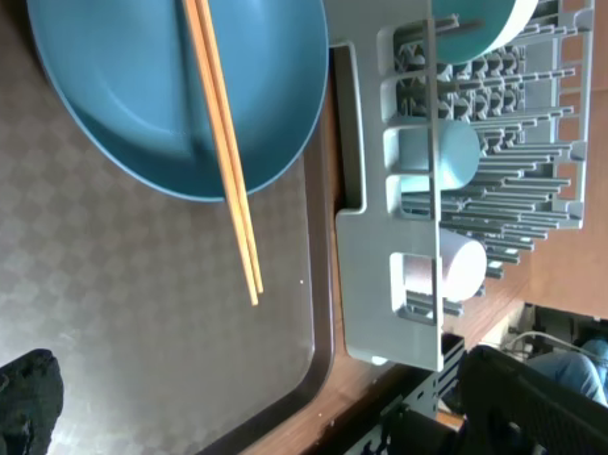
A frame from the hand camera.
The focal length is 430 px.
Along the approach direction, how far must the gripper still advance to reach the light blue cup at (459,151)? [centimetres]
approx. 27.3 cm
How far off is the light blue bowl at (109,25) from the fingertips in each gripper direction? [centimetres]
left: 8.7 cm, then up: 6.4 cm, then forward: 20.6 cm
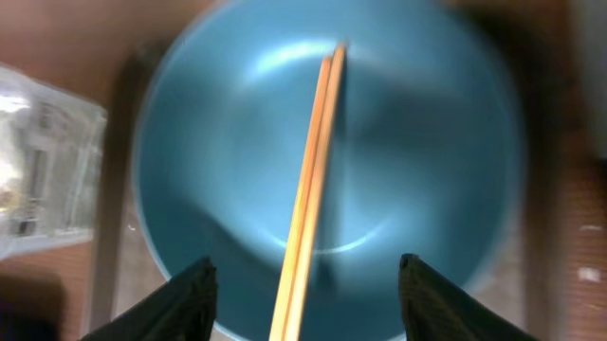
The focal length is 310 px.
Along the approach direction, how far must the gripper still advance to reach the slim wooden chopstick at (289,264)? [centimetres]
approx. 4.9 cm
